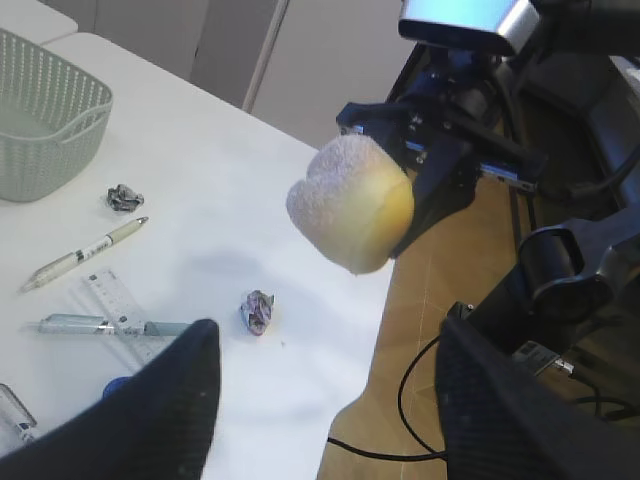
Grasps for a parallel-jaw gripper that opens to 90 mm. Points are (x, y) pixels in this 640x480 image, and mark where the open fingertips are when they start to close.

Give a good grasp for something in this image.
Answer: [[231, 301], [278, 325]]

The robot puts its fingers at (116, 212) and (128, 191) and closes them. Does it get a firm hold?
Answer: Yes

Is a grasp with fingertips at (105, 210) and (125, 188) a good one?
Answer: Yes

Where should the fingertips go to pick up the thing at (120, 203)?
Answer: [[106, 216], [134, 187]]

